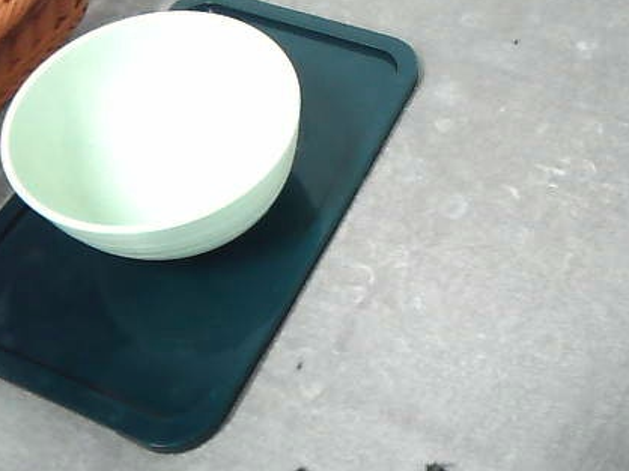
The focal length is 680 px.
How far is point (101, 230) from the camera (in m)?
0.279
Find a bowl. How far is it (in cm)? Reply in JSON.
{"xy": [148, 140], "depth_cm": 35.7}
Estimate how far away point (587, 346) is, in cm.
31.2
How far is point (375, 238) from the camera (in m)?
0.345
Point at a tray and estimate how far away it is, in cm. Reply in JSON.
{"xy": [145, 346], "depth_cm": 31.7}
